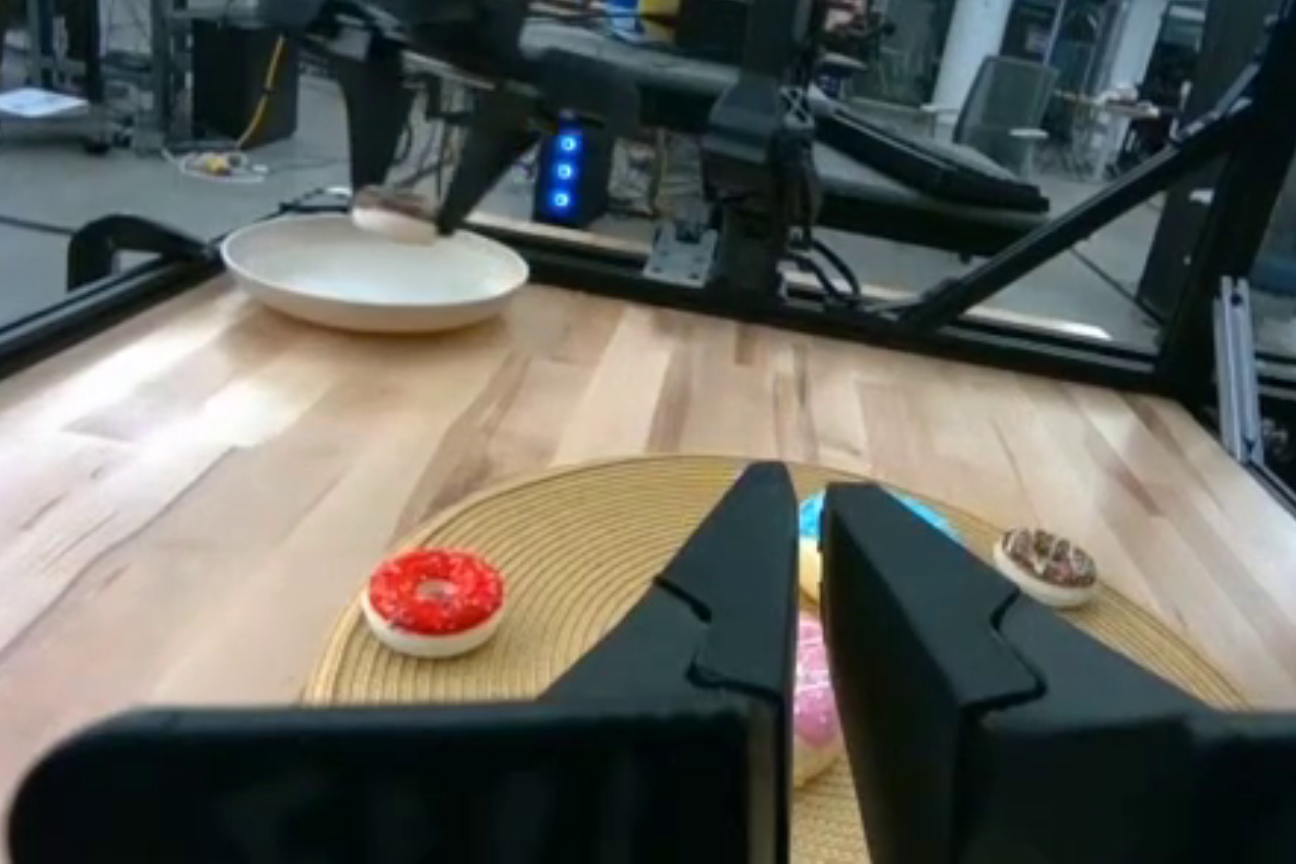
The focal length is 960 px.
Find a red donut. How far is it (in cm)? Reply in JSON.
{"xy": [433, 598], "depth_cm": 33.1}
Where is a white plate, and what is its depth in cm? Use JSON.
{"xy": [445, 274], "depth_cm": 65.3}
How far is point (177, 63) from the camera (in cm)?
353.2
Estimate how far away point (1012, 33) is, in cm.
414.7
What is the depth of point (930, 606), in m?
0.072
